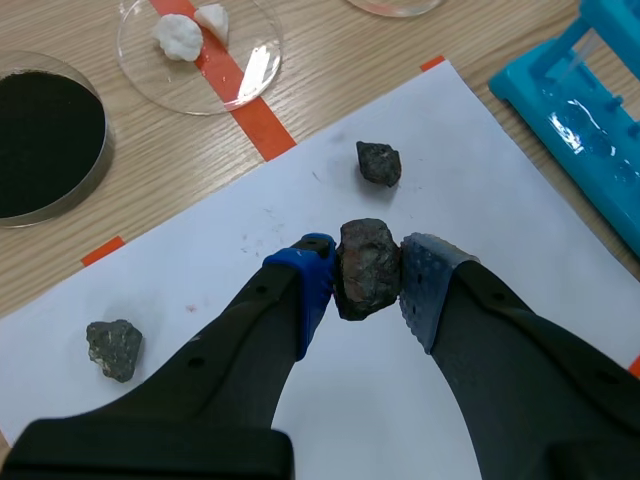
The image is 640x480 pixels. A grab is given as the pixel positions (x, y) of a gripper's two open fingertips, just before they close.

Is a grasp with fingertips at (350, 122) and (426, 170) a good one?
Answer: No

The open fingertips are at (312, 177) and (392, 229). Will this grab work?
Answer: No

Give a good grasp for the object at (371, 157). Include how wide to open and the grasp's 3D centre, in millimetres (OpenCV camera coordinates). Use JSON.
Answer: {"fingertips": [[334, 145], [412, 194]], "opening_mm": 50, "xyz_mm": [27, -42, 213]}

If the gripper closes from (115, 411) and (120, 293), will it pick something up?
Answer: Yes

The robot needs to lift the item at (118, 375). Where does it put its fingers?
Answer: [[63, 355], [166, 346]]

